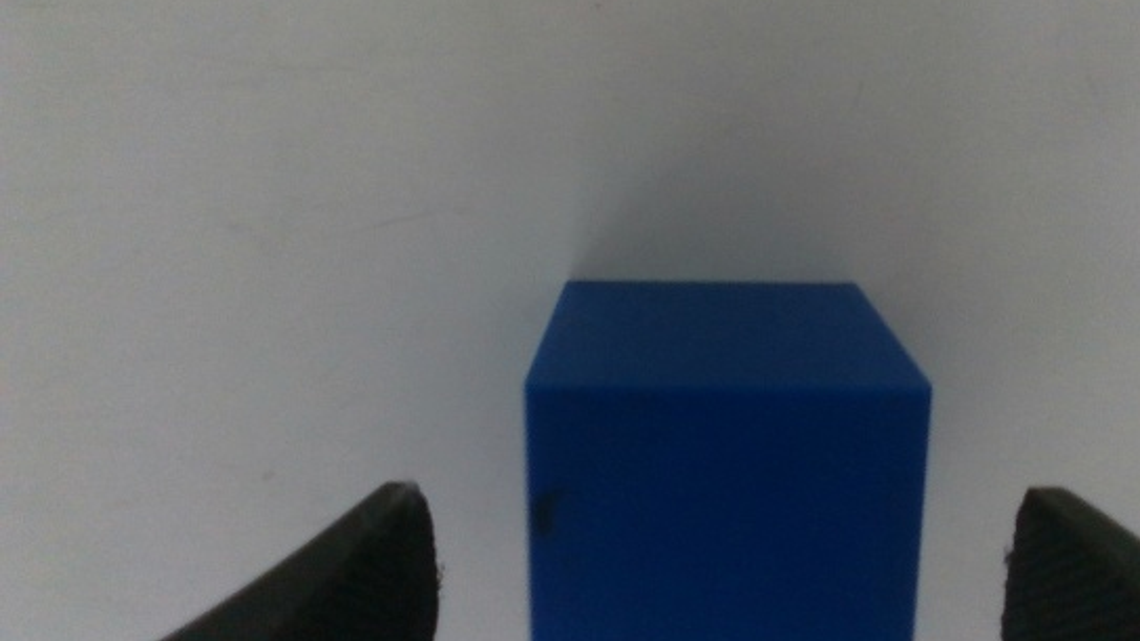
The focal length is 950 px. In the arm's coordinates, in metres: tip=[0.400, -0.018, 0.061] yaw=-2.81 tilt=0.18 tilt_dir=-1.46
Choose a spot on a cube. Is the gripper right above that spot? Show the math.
Cube: at (723, 473)
Going straight down, the gripper lands at: (716, 560)
Offset right in the image ≈ 0.001 m
Offset up in the image ≈ 0.011 m
Image right, in the arm's axes = (cos(yaw), sin(yaw)) = (cos(-2.81), sin(-2.81)) = (-0.946, -0.326)
Image up, in the arm's axes = (-sin(yaw), cos(yaw)) = (0.326, -0.946)
Move = offset right · image right + offset up · image up = 0.001 · (-0.946, -0.326) + 0.011 · (0.326, -0.946) = (0.003, -0.011) m
Target = tip + move = (0.400, -0.018) + (0.003, -0.011) = (0.403, -0.029) m
Distance to move = √(0.003² + (-0.011)²) = 0.011 m
Lined up (within 0.02 m)? 0.011 < 0.02, so yes
